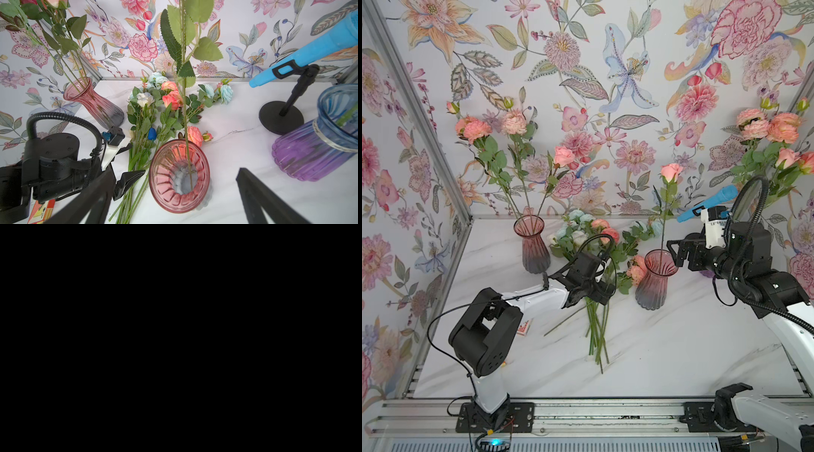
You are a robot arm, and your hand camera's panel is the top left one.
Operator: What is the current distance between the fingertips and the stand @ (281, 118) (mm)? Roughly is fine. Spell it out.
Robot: Four hundred forty-two millimetres
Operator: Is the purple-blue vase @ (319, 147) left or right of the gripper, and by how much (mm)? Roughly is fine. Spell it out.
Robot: Two hundred seventy millimetres to the right
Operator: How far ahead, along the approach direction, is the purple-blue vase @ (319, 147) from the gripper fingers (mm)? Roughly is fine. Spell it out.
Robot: One hundred eighteen millimetres
